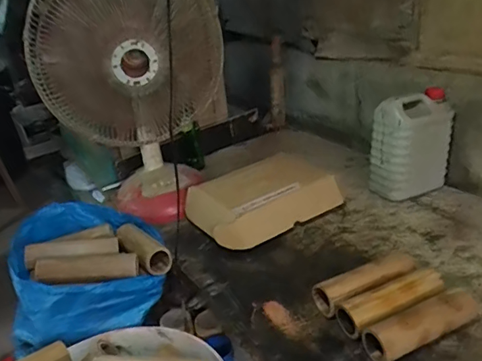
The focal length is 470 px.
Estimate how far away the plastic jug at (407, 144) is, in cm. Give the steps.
Edge pixels: (412, 93), (412, 197)
True span ~ 24.1 cm
Span in pixels = 197 - 93 = 104 px
Depth = focal length * true span / span in pixels = 470 * 24.1 / 104 = 108.9 cm
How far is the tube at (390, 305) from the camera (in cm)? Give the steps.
Edge pixels: (340, 326), (437, 271)
True span ~ 17.8 cm
Span in pixels = sqrt((437 - 340)**2 + (326 - 271)**2) = 112 px
Depth = focal length * true span / span in pixels = 470 * 17.8 / 112 = 74.7 cm
